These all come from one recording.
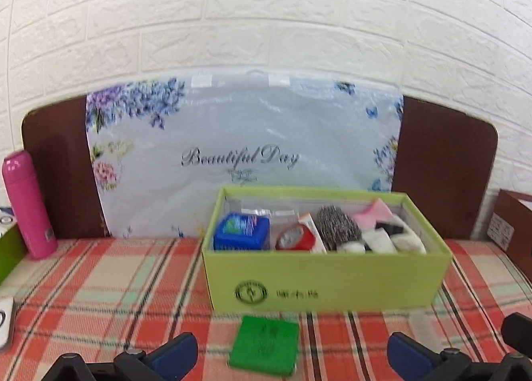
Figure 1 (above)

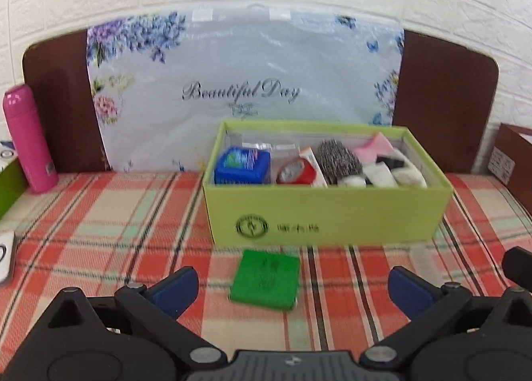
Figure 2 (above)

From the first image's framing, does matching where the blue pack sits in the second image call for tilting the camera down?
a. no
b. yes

b

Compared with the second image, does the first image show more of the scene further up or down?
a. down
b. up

b

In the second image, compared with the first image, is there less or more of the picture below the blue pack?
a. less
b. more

b

